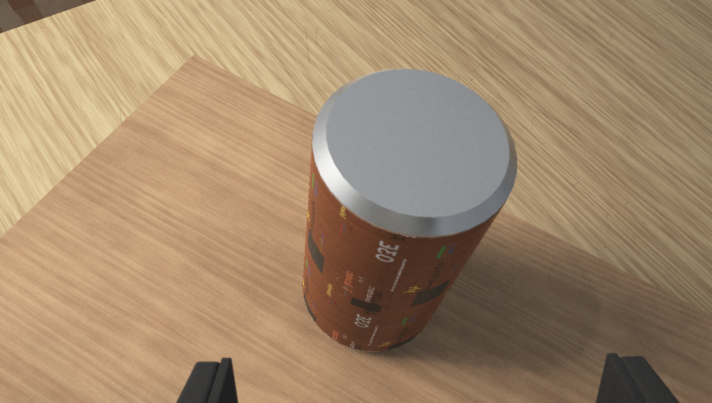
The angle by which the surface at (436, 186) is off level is 0 deg.
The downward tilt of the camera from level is 58 deg.
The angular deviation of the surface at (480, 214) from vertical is 45 deg.
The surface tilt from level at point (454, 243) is 90 deg.
